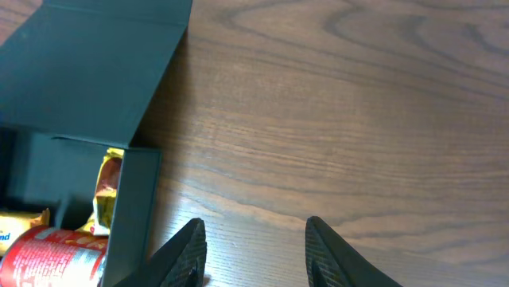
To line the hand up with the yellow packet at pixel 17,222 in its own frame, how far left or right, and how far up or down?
To line the gripper up with the yellow packet at pixel 17,222 in its own frame, it should move 27.5 cm to the left and 13.7 cm down.
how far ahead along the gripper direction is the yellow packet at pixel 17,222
The fingertips would draw even with the yellow packet at pixel 17,222 after a forward move of 15.9 cm.
